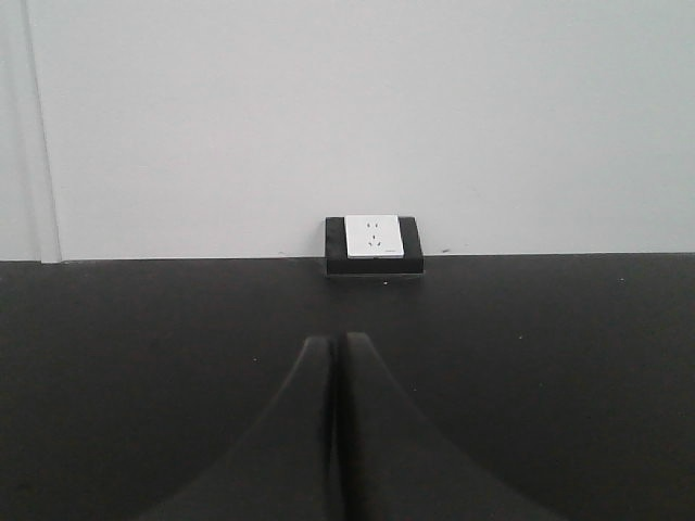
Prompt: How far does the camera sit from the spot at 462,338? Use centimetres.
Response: 60.7 cm

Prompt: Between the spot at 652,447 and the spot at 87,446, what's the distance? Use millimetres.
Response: 437 mm

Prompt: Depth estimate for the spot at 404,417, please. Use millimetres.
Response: 83 mm

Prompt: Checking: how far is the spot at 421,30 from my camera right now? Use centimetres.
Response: 79.1 cm

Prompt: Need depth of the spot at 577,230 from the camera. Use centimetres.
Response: 89.8 cm

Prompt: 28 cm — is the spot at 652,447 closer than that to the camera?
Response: No

